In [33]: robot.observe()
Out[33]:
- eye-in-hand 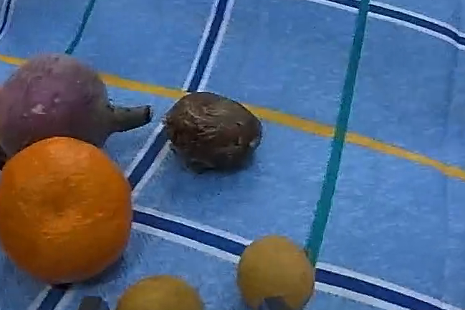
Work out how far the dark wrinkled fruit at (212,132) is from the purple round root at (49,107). approximately 63 millimetres
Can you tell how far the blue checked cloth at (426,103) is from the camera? approximately 198 millimetres
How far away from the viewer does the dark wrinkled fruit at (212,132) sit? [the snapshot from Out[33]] approximately 170 millimetres
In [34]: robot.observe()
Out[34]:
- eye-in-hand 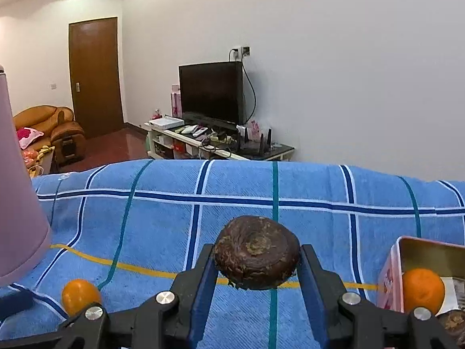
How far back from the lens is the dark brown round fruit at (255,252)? approximately 106 millimetres
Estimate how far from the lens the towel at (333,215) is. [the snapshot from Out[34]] approximately 233 millimetres
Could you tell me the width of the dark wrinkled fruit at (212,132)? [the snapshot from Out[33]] approximately 39 millimetres
